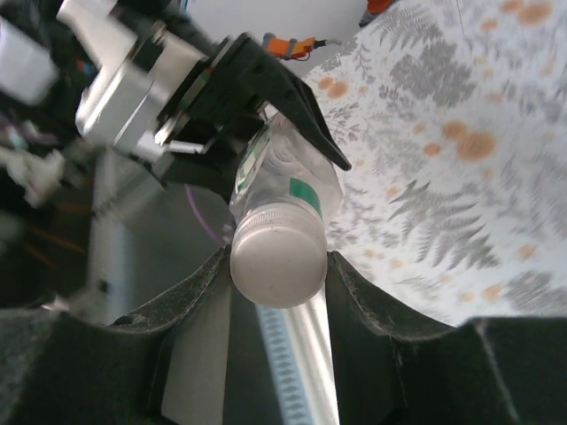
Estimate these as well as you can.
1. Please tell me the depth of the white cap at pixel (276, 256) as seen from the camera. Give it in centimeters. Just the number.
12.9
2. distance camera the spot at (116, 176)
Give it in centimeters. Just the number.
103.4
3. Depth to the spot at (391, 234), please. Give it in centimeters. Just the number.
47.8
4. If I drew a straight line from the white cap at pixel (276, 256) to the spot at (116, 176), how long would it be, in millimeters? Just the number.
1041
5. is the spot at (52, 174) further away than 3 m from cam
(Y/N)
N.
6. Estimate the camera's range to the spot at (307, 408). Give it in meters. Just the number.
0.444
